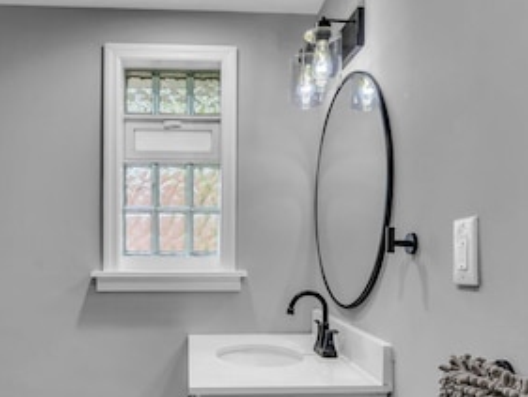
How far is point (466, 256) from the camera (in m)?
1.16
